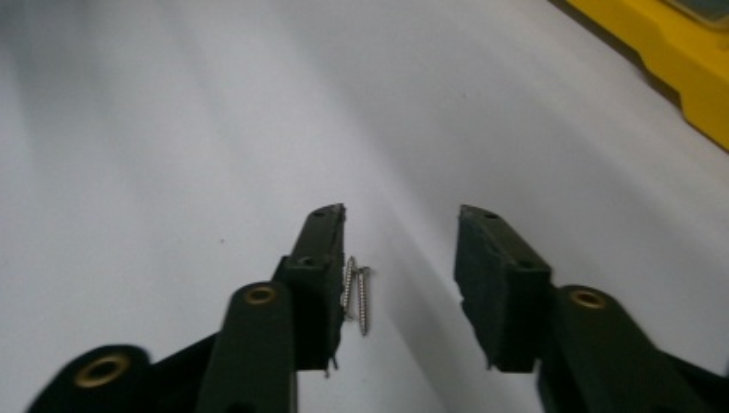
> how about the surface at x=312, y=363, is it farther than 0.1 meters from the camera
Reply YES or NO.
NO
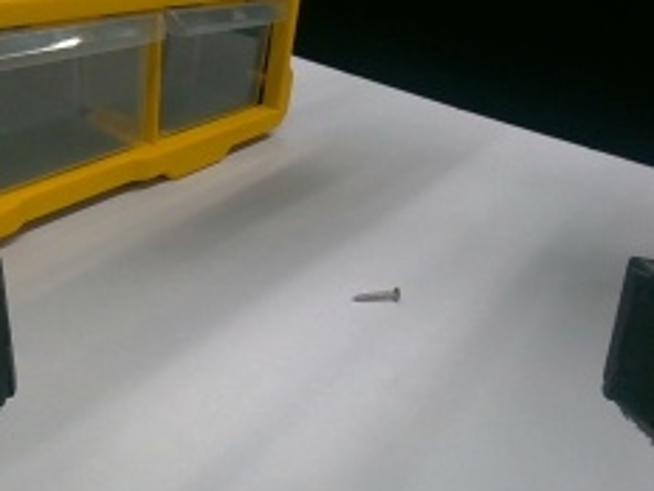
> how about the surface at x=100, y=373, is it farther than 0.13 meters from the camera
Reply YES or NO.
YES
